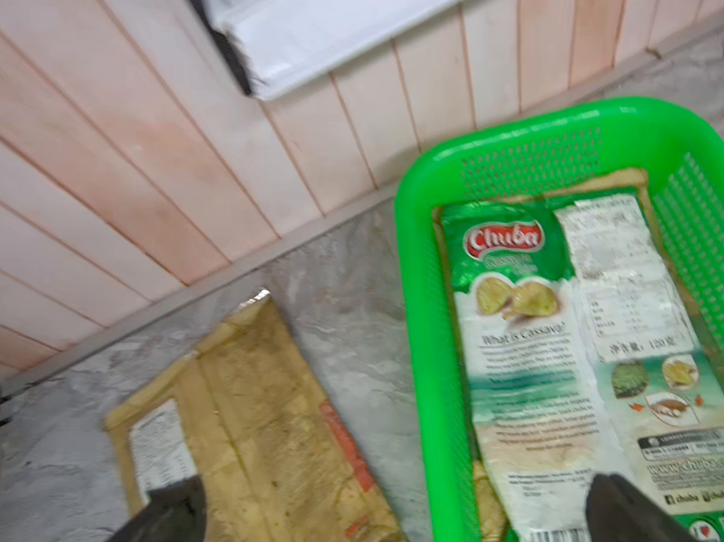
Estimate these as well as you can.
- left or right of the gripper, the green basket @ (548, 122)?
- For the green basket @ (548, 122), it's right.
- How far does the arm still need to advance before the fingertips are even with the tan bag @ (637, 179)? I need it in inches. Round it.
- 12 inches.
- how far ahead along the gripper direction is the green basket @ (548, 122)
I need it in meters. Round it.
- Around 0.31 meters forward.
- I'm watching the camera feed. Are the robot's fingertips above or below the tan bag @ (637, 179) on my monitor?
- In the 2D image, the robot's fingertips are below the tan bag @ (637, 179).
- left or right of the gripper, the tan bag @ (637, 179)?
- The answer is right.
